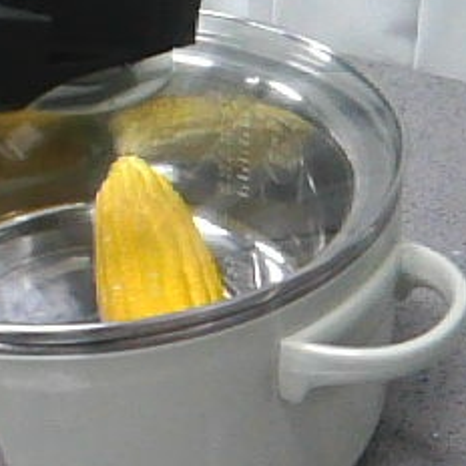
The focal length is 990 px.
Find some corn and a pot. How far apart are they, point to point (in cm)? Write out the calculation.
Corn: at (151, 244), depth ≈ 39.8 cm
Pot: at (103, 426), depth ≈ 30.5 cm
Gap in the image plane ≈ 7.0 cm
Depth gap = 39.8 - 30.5 = 9.3 cm
Straight-line distance = sqrt(gap in the image plane^2 + depth gap^2) = sqrt(7.0^2 + 9.3^2) = 11.6 cm
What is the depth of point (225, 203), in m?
0.442
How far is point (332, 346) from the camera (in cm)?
30.6
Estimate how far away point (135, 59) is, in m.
0.321
